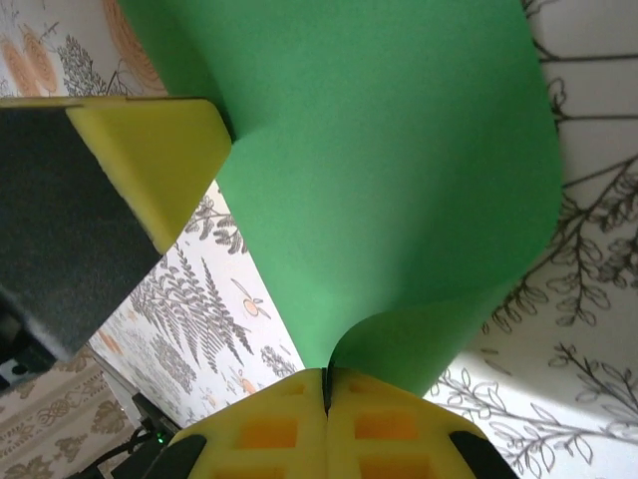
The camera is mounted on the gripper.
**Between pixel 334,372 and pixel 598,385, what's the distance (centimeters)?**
approximately 5.1 centimeters

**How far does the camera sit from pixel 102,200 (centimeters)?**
approximately 8.1 centimeters

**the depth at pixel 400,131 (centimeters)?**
approximately 7.3 centimeters

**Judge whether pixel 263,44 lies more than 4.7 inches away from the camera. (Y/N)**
N

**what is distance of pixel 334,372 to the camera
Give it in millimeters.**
approximately 85 millimeters

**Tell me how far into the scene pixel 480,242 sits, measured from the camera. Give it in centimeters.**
approximately 7.2 centimeters

